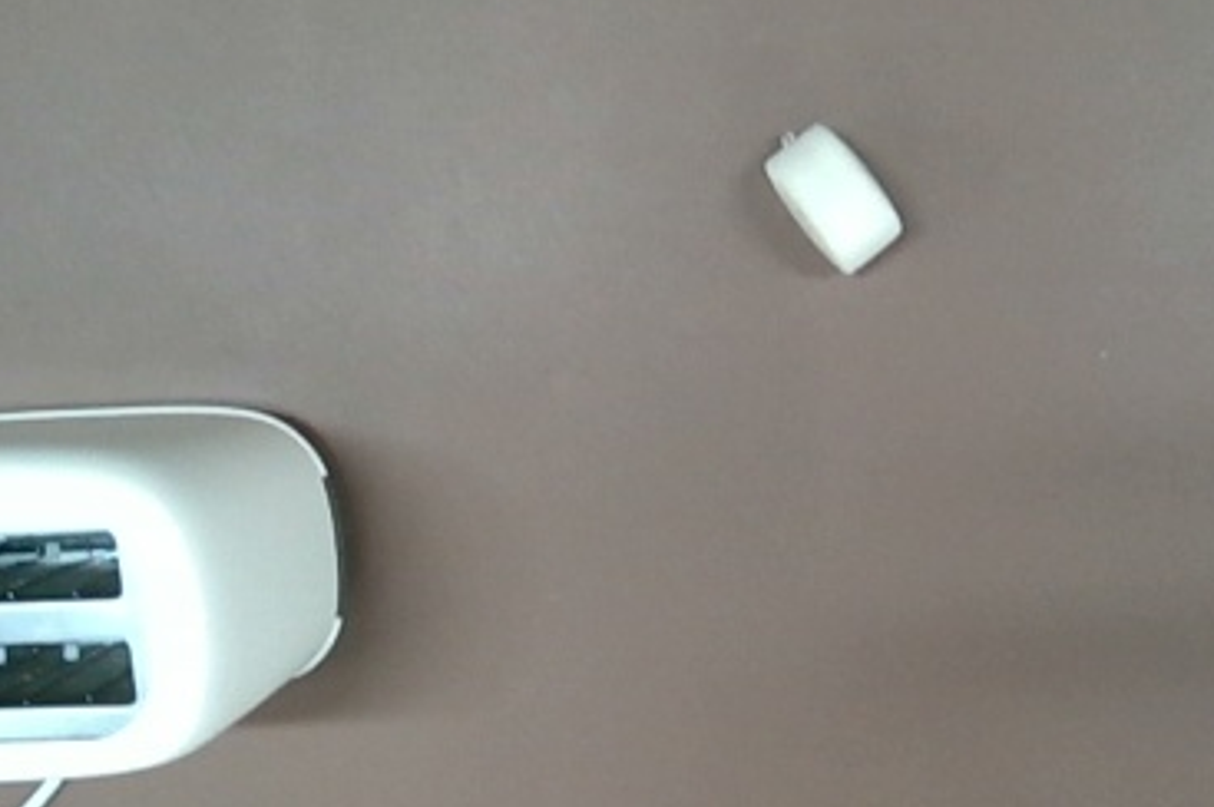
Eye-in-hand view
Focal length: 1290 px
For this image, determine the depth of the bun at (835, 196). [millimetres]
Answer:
Somewhere near 554 mm.
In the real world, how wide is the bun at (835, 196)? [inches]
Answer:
The bun at (835, 196): about 1.5 in.
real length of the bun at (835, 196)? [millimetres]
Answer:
It measures roughly 67 mm.
